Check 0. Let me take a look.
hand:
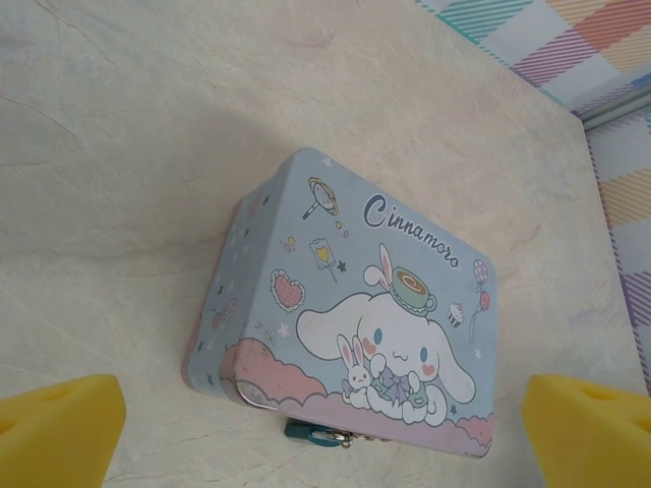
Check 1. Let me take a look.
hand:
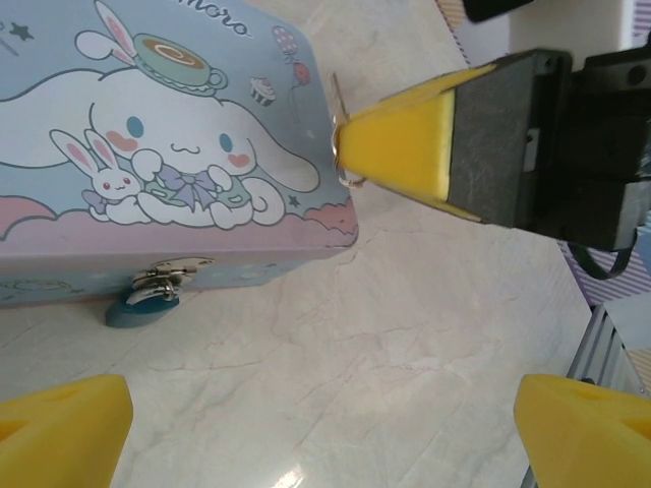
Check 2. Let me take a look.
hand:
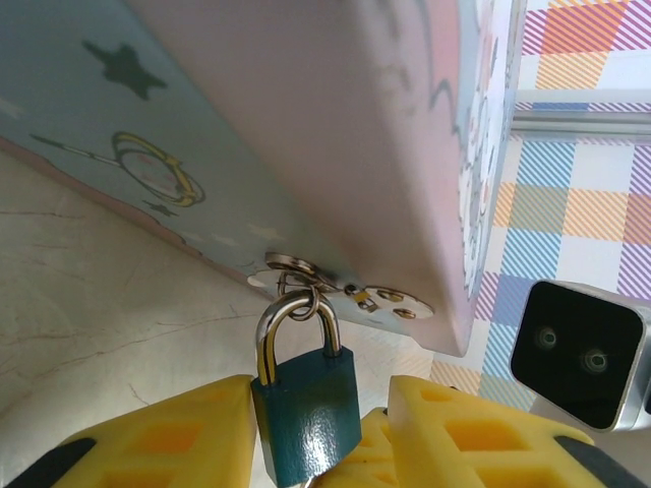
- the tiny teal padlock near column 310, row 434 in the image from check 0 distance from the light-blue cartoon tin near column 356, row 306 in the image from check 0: 8.1 centimeters
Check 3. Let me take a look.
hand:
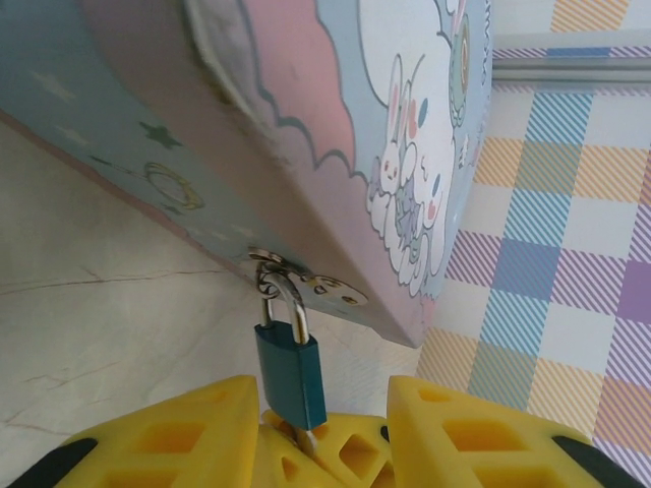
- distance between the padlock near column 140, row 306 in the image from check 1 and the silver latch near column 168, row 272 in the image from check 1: 2.8 centimeters
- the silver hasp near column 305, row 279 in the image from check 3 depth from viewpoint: 11.4 centimeters
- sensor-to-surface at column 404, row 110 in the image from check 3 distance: 9.2 centimeters
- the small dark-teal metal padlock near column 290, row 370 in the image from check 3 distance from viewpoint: 10.6 centimeters
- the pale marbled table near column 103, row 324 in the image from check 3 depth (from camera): 11.7 centimeters
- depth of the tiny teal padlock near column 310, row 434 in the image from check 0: 22.1 centimeters
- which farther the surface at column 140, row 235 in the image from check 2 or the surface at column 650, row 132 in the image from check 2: the surface at column 650, row 132 in the image from check 2
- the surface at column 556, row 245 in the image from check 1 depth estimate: 60.7 centimeters
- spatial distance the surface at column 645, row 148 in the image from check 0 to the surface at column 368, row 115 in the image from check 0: 61.8 centimeters
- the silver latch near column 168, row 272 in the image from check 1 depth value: 14.8 centimeters
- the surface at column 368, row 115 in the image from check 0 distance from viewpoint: 36.4 centimeters
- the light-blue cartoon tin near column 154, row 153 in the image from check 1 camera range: 13.8 centimeters
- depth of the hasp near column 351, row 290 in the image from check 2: 10.3 centimeters
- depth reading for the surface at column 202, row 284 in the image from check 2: 12.5 centimeters
